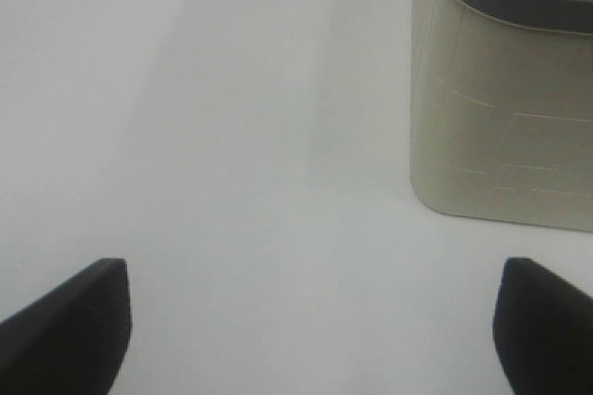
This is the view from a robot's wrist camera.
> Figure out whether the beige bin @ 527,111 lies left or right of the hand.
Right.
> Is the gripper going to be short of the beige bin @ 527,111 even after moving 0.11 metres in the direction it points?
Yes.
